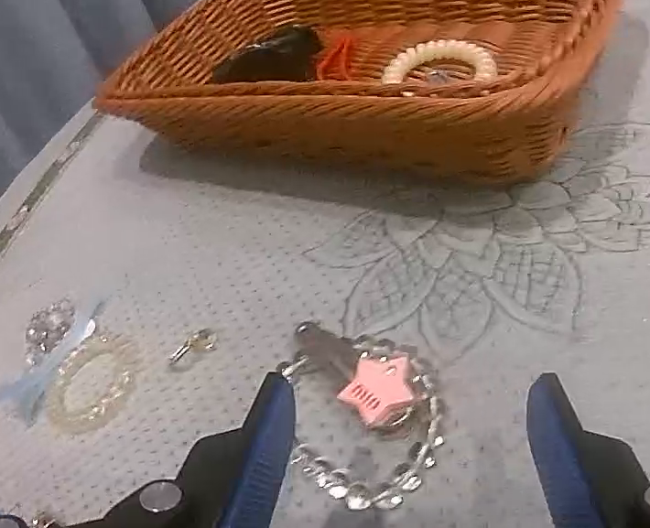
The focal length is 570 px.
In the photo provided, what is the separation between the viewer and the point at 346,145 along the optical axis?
23.4 cm

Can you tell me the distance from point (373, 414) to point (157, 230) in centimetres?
18.6

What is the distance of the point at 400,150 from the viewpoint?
0.216 m

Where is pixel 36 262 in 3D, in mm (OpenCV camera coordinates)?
(-194, 0, 341)

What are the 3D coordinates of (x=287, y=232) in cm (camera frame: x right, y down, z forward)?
(-1.7, -1.4, 25.1)

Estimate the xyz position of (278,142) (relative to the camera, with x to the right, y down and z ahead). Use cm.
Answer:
(-2.3, -5.7, 26.4)

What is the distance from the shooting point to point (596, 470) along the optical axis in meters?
0.077

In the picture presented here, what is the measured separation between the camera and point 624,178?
0.651ft

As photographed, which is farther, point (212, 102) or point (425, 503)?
point (212, 102)

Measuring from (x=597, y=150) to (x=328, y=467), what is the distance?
166mm

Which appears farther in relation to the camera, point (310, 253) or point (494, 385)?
point (310, 253)

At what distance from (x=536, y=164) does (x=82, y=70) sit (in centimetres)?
69.6

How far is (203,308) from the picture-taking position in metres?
0.239

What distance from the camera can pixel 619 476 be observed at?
0.247 feet

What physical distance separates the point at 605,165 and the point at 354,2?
23.0 centimetres

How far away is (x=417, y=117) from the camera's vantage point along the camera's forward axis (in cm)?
17.1

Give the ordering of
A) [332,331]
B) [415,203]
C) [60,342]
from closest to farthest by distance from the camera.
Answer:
1. [332,331]
2. [415,203]
3. [60,342]

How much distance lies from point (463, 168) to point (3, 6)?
2.240 feet

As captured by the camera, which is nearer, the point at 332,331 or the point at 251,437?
the point at 251,437

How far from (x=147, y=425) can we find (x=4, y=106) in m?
0.595

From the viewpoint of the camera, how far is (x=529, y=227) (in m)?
0.200

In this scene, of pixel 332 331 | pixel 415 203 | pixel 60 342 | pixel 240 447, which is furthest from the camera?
pixel 60 342

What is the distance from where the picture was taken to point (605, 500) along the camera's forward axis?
2.80 inches
